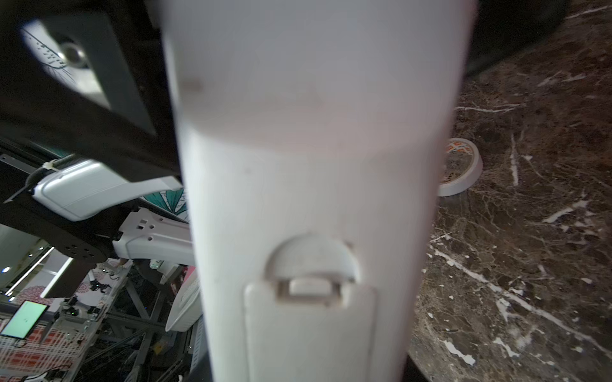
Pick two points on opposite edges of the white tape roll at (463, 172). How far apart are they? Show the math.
Physical size ≈ 8.1 cm
Opposite edges: (458, 193), (468, 140)
Size in pixels = √((468 - 458)² + (193 - 140)²) = 54 px
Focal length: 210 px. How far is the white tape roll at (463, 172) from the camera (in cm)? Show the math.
Depth = focal length · physical size / size in pixels = 210 · 8.1 / 54 = 31.5 cm
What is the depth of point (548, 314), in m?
0.21
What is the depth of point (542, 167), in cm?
27.0
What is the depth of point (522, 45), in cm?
4.3
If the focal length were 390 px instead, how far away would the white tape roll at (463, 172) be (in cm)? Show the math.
Depth = focal length · physical size / size in pixels = 390 · 8.1 / 54 = 58.5 cm
